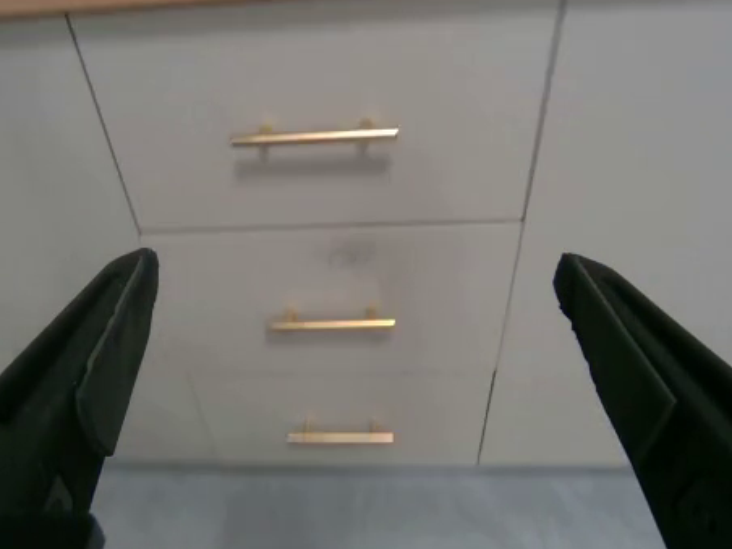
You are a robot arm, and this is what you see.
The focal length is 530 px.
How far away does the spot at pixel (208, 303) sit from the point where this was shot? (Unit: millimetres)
About 620 millimetres.
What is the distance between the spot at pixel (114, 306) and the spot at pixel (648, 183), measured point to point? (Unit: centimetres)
56.3 centimetres
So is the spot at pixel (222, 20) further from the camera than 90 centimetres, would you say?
no
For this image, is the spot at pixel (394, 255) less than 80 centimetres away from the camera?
yes
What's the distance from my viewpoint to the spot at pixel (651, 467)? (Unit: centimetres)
Maybe 9.9 centimetres.
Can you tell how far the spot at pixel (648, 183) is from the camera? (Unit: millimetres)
The depth is 548 millimetres.
